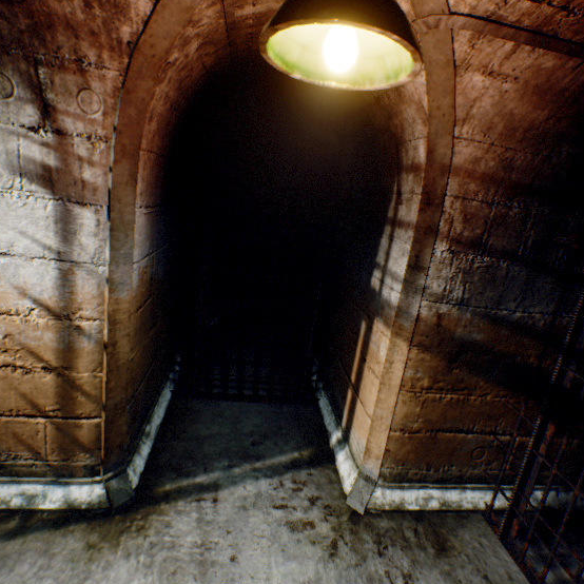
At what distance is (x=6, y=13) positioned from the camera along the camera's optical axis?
4.56ft

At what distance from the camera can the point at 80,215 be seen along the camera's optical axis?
5.94 feet

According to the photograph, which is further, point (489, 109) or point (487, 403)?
point (487, 403)

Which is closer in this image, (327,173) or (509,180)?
(509,180)

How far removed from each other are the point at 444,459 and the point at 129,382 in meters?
2.35

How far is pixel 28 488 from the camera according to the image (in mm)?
2214

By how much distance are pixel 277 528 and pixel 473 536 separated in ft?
4.61

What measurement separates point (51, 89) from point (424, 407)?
2892mm

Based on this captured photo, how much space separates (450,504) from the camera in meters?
2.63

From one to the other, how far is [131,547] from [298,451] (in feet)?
4.52

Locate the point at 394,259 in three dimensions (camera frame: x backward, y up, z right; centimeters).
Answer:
(-239, 24, 74)

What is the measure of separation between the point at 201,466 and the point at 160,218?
6.35 ft

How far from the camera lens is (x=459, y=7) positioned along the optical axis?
132cm

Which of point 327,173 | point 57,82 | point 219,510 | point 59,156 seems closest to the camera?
point 57,82

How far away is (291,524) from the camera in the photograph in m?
2.36

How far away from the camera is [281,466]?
9.29ft

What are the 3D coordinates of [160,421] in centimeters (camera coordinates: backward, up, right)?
(-307, -113, -116)

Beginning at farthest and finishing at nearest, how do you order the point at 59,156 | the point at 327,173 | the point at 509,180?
the point at 327,173, the point at 509,180, the point at 59,156

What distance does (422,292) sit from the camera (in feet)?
7.14

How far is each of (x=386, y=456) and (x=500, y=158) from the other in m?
2.15

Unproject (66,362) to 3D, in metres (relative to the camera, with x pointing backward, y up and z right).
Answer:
(-2.04, -0.41, -1.33)

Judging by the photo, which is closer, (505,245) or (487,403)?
(505,245)

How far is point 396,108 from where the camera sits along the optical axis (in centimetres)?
207
